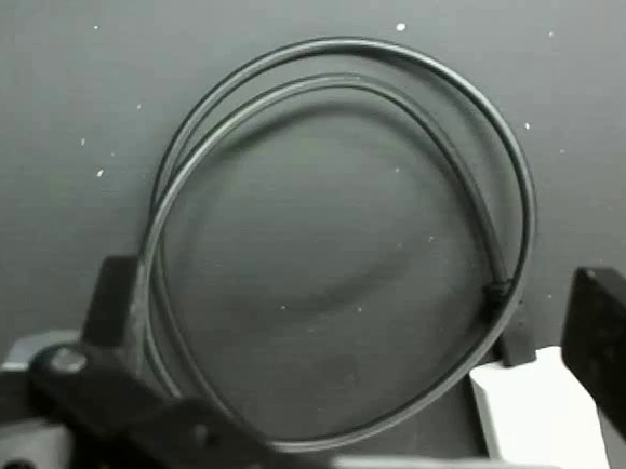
viewer distance to point <70, 82>: 27.7 cm
point <187, 367> z-depth: 30.2 cm
farther object (point <266, 463> | point <251, 318>): point <251, 318>
point <546, 71> camera distance: 30.2 cm
point <350, 320> distance from lens: 30.8 cm
